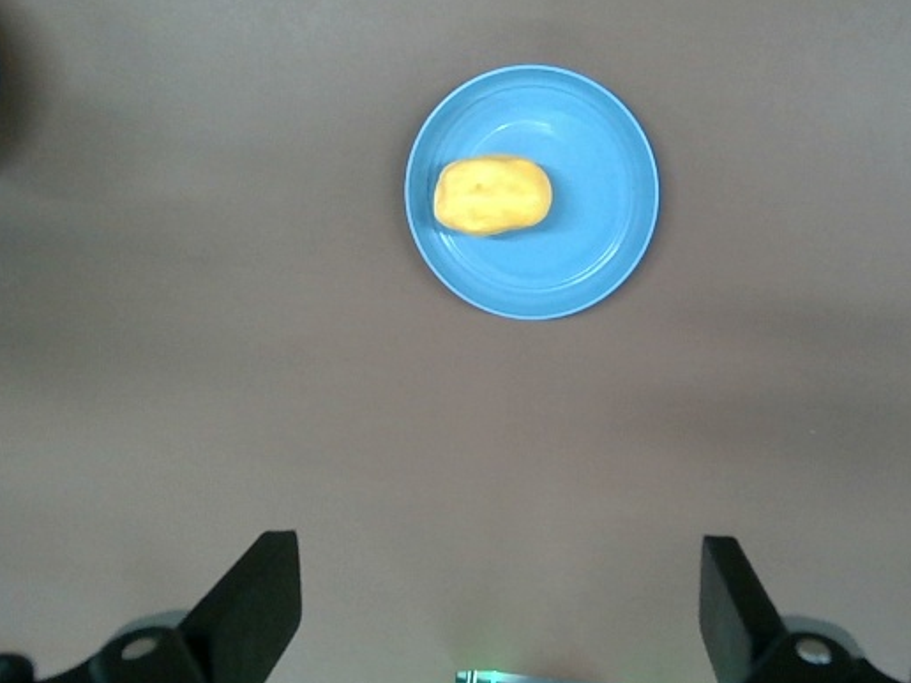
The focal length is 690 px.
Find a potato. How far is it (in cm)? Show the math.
Location: (493, 196)
Endpoints: (435, 195), (551, 195)
Size in the image = 551 - 435 = 116 px
Actual size ≈ 8.9 cm
Distance from the camera = focal length × actual size / size in the image = 690 × 8.9 / 116 = 52.9 cm
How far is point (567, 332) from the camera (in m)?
0.590
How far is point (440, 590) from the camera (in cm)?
65.9
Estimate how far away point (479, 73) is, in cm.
53.8
